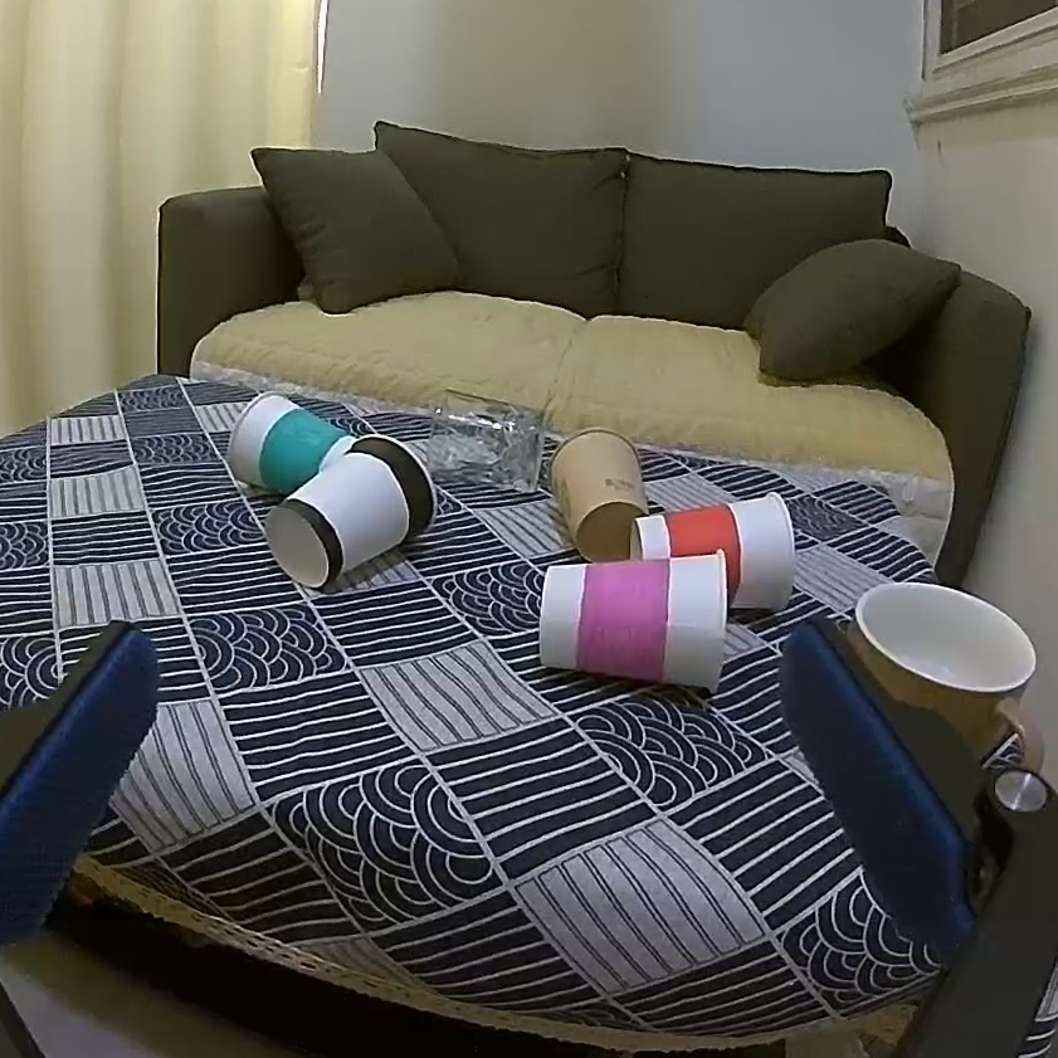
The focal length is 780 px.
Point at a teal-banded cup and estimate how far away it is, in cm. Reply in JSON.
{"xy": [289, 439], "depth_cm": 54.4}
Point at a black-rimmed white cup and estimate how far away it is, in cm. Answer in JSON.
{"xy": [355, 516], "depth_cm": 45.4}
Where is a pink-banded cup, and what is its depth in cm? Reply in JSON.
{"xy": [633, 622], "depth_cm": 36.0}
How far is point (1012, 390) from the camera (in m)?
0.865
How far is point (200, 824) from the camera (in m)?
0.293
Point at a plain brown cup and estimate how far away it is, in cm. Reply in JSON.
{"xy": [593, 491], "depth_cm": 50.2}
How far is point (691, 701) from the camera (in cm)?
37.2
